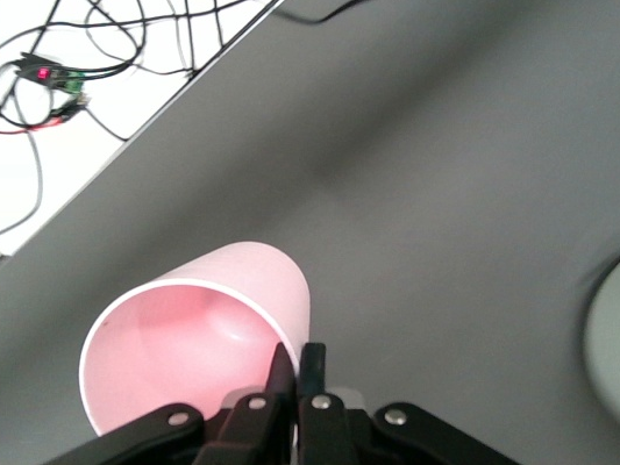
Going by depth from the camera, is the surface at (x=384, y=429) the nearer one relative to the cup at (x=196, y=338)?

Yes.

Going by depth from the camera, is the surface at (x=43, y=123) the nearer one relative to the surface at (x=208, y=378)?

No.

Going by depth from the camera, is the surface at (x=372, y=217) the nearer one relative to the surface at (x=8, y=279)?

Yes.

In this image, is the surface at (x=390, y=366) over 0.41m away from the camera?

Yes.

What depth would a depth sensor at the camera report for the surface at (x=47, y=11)? Roughly is fine. Tell me briefly.

The surface at (x=47, y=11) sits 0.55m from the camera.

